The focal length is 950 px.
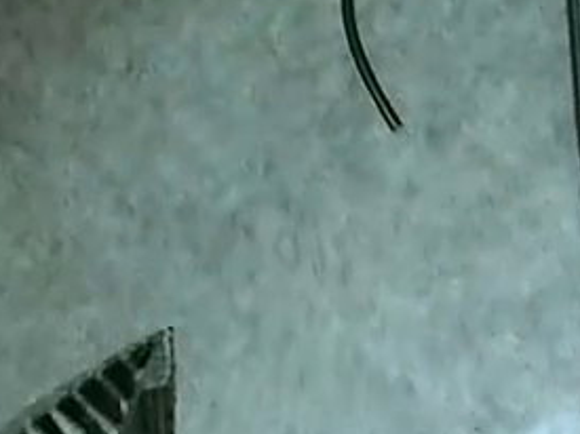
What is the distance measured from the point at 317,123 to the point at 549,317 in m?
0.089

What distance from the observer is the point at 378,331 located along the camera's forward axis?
0.943 ft

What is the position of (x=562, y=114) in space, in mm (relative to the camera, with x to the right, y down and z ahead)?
(75, -28, 271)

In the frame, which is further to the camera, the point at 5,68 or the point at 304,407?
the point at 5,68

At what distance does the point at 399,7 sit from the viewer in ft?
0.946

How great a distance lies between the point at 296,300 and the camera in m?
0.297

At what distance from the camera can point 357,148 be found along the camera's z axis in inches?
11.46

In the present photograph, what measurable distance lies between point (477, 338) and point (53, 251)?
14.7 cm

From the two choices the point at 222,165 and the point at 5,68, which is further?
the point at 5,68

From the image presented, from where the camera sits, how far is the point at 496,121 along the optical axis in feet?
0.910

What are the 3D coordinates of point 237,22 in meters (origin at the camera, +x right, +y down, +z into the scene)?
(-0.017, -0.063, 0.306)

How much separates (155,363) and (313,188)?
0.179 m

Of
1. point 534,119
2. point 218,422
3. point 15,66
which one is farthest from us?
point 15,66

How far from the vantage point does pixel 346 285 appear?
29.1 centimetres

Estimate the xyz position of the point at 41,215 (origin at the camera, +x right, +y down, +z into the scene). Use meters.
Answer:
(-0.088, 0.000, 0.330)

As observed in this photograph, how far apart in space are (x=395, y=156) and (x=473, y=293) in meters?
0.046

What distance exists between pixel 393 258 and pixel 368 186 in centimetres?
2.3

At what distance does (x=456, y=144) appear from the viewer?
281mm

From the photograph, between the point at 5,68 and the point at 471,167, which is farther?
the point at 5,68

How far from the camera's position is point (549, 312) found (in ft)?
0.889

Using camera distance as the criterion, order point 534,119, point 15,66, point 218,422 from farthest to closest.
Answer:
1. point 15,66
2. point 218,422
3. point 534,119

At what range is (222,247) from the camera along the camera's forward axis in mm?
306

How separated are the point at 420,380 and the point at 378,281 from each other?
0.031 m
